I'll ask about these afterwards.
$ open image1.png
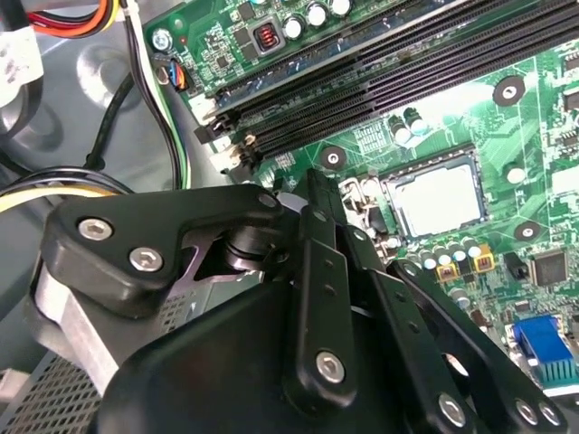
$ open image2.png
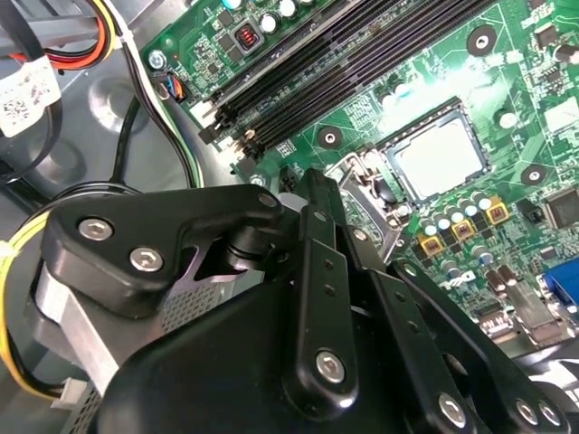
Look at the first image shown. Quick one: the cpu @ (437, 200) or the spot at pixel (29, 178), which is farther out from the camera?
The cpu @ (437, 200).

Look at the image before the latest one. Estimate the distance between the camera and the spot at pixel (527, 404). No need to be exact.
Its depth is about 3 inches.

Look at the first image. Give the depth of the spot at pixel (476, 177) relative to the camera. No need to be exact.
The spot at pixel (476, 177) sits about 6 inches away.

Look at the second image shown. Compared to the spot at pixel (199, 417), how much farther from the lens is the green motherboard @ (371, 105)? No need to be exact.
4 inches more distance.

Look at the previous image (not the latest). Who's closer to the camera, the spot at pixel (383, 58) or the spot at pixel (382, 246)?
The spot at pixel (383, 58) is nearer the lens.

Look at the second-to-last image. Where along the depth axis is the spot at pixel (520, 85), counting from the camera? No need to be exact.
I'd estimate 6 inches.

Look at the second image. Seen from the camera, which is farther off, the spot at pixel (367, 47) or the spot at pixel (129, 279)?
the spot at pixel (367, 47)

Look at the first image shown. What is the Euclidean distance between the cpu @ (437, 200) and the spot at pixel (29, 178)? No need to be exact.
Best guess: 6 inches.

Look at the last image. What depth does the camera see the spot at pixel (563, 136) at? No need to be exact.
Depth: 7 inches.

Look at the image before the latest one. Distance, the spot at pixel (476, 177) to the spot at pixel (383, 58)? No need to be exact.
Around 3 inches, point to point.

